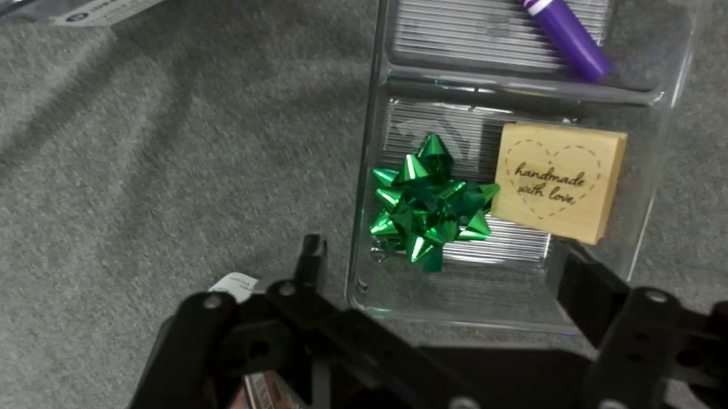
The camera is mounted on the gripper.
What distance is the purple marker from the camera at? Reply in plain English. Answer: I'd say 208 mm.
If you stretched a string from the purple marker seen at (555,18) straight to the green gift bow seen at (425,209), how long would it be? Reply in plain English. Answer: roughly 115 mm
